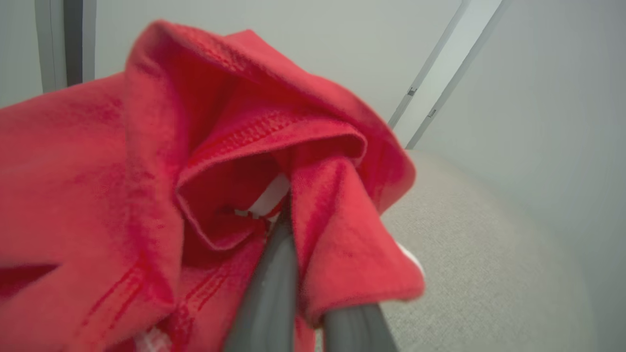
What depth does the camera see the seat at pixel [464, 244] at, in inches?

12.4 in, roughly.

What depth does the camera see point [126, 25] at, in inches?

15.8 in, roughly.

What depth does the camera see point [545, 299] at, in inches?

11.3 in, roughly.

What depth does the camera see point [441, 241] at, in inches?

11.8 in, roughly.

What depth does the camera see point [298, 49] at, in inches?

24.8 in, roughly.

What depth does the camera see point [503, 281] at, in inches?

11.1 in, roughly.

